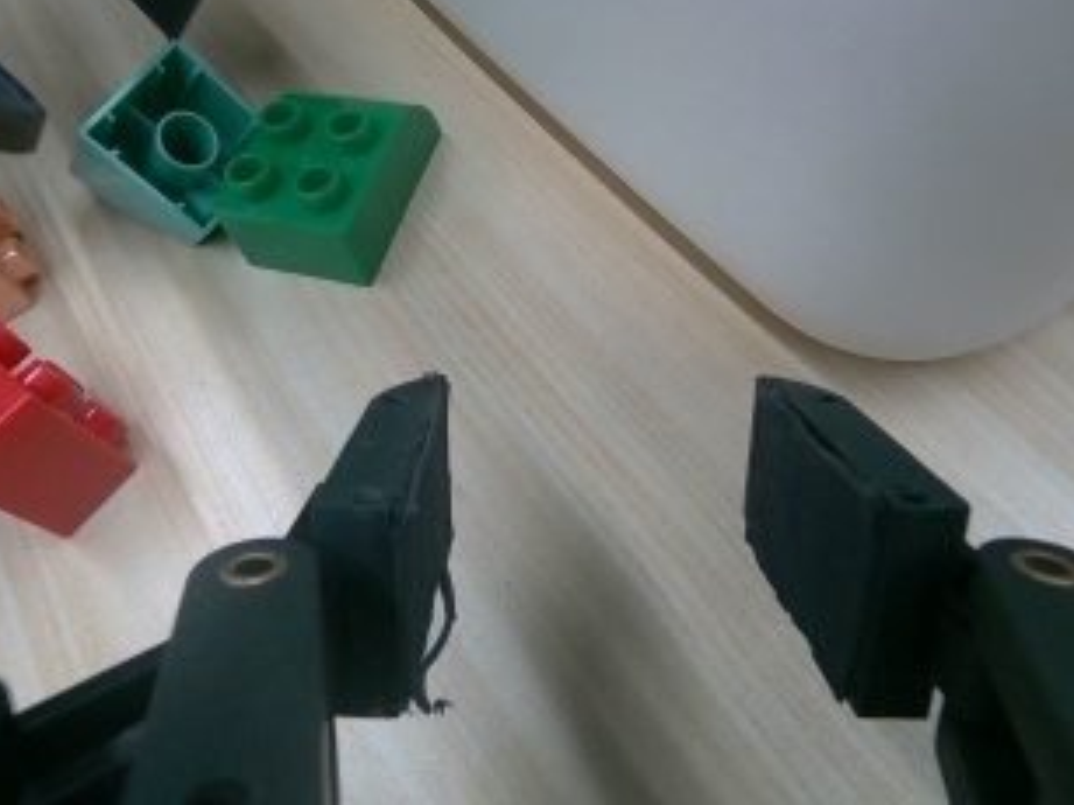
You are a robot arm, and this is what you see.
### Determine the physical width of the green brick at 327,169. Say it as you would aloud.
four centimetres

### Checking: how far is the green brick at 327,169 from my camera right now? Say it as you would aloud.
fifteen centimetres

